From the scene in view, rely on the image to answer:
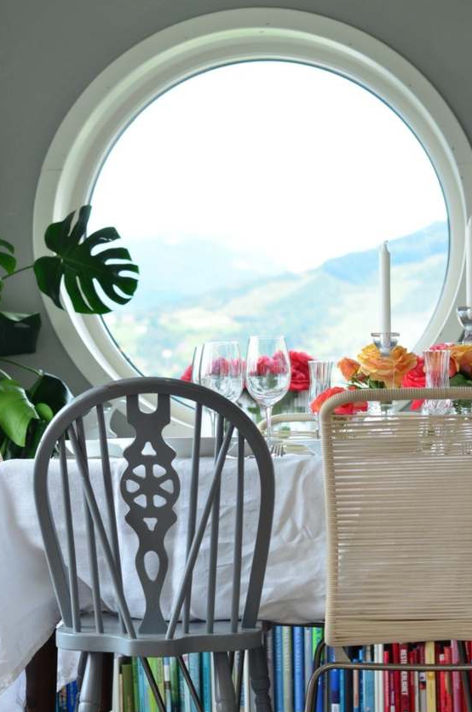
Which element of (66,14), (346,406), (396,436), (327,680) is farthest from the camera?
(66,14)

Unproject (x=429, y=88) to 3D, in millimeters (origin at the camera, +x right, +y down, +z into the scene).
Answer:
(630, -870, 3800)

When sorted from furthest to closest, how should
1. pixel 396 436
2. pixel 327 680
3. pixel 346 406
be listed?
pixel 327 680
pixel 346 406
pixel 396 436

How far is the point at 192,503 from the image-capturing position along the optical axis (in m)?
1.78

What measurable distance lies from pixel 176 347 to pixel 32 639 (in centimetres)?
203

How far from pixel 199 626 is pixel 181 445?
33cm

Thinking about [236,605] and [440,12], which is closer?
[236,605]

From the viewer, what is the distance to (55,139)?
12.5ft

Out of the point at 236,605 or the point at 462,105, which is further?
the point at 462,105

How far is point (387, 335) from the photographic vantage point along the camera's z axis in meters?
2.34

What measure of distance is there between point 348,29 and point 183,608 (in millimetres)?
2491

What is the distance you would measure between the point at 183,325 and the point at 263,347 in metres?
1.80

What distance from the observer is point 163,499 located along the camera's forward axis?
1.91m

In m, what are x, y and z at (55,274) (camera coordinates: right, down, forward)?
(-0.55, -0.25, 3.55)

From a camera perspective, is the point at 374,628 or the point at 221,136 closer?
the point at 374,628

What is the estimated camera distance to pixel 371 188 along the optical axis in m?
3.98

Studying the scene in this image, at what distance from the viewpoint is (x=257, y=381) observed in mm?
2184

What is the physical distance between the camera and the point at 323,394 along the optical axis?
2206 millimetres

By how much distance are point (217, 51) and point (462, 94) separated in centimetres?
83

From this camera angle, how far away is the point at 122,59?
384cm

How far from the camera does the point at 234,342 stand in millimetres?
2173

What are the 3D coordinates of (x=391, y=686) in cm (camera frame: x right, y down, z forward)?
(45, 95, 329)

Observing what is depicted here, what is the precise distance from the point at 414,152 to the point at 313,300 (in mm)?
605
